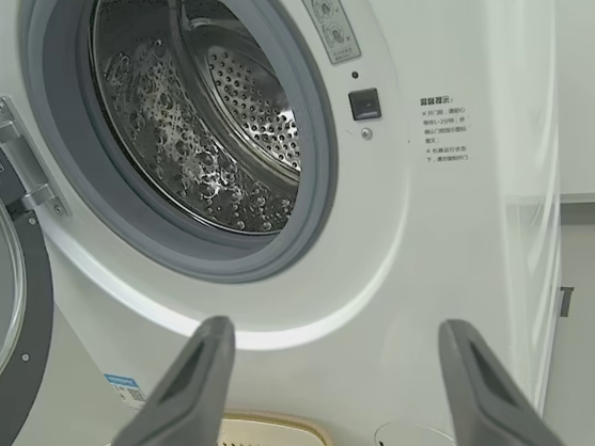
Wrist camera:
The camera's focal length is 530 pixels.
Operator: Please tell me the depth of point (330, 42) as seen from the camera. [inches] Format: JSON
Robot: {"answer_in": 14.6}
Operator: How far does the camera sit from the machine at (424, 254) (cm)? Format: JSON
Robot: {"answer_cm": 40.2}
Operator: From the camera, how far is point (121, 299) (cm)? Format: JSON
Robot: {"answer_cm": 60.1}
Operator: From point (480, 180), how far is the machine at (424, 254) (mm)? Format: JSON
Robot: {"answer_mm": 74}
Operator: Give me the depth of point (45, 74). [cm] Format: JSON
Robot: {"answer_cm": 50.0}
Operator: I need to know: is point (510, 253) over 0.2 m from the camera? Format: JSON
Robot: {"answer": true}
